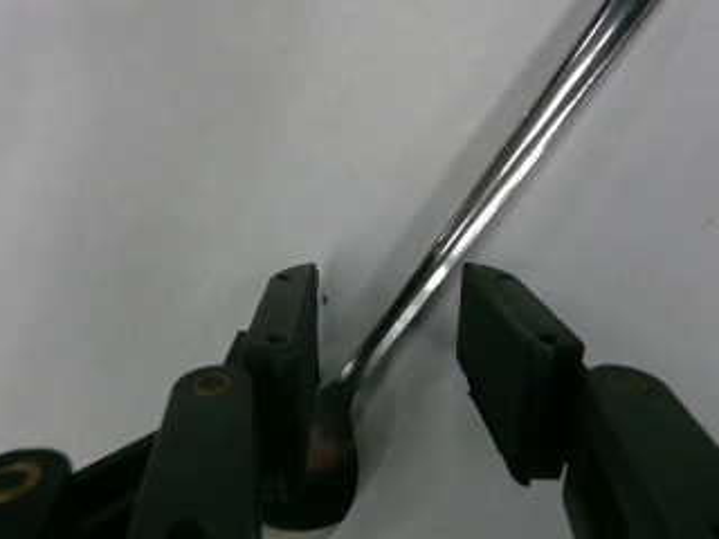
Under 80 mm from the camera, pixel <183, 266>?
(A) Yes
(B) No
Answer: (B)
Estimate the distance between the camera and the shaft at <481, 203>.
(A) 68 mm
(B) 42 mm
(C) 178 mm
(D) 110 mm
Answer: (D)
farther from camera: the bowl at <329, 448> or pixel <221, 400>?
(A) the bowl at <329, 448>
(B) pixel <221, 400>
Answer: (A)
Of the two, pixel <538, 331> and pixel <383, 174>, which is closest to the camera?
(A) pixel <538, 331>
(B) pixel <383, 174>
Answer: (A)
What's the distance from my viewpoint to pixel <450, 196>?
(A) 173 mm
(B) 71 mm
(C) 111 mm
Answer: (C)
Where along the depth axis is pixel <657, 50>, counting from the camera?
(A) 218 mm
(B) 51 mm
(C) 105 mm
(D) 25 mm
Answer: (C)
distance from camera to pixel <205, 93>?
(A) 242 mm
(B) 111 mm
Answer: (B)
